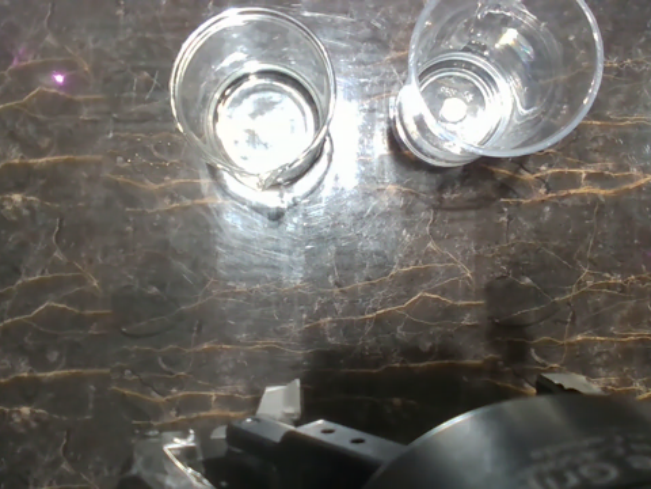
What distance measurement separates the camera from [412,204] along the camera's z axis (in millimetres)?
425

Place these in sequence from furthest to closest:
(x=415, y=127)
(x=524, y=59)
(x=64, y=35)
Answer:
(x=64, y=35) → (x=415, y=127) → (x=524, y=59)

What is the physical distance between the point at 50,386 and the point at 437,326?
0.271 m

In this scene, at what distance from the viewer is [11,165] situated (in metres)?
0.418

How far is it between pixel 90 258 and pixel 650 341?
390 mm

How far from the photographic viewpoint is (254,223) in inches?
16.64

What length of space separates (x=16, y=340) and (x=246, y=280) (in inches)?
6.44

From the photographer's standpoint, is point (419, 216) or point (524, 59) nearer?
point (524, 59)

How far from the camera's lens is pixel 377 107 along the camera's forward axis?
0.424 meters

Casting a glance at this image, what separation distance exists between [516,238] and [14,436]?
0.373 m

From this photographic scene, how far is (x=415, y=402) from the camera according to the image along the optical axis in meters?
0.427

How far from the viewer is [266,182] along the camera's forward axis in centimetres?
41.2

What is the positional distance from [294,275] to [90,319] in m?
0.145

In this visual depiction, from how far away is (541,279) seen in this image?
16.85 inches

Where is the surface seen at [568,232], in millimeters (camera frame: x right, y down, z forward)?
(167, -8, 428)

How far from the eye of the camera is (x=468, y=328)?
42.7cm

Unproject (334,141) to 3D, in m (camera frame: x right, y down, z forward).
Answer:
(0.006, -0.071, 0.424)

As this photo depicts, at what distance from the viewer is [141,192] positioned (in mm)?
421

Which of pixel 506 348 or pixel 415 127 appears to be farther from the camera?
pixel 506 348

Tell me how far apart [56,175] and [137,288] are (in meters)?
0.095

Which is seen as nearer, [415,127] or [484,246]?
[415,127]

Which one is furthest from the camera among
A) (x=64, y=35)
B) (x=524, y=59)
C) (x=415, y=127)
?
(x=64, y=35)

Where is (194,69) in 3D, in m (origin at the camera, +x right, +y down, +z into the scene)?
(-0.070, -0.093, 0.329)
